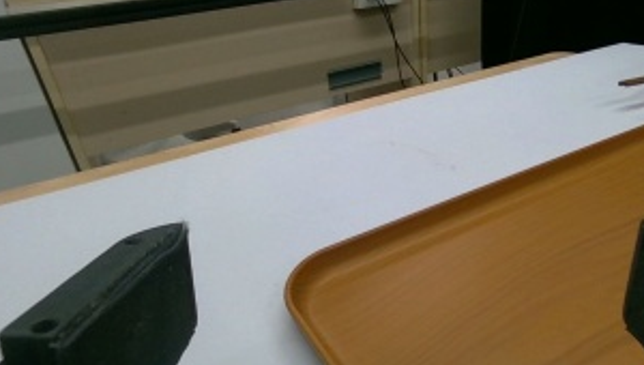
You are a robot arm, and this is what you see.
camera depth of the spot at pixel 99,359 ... 6 cm
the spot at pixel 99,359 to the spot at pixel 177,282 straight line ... 2 cm
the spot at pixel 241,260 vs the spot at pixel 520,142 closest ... The spot at pixel 241,260
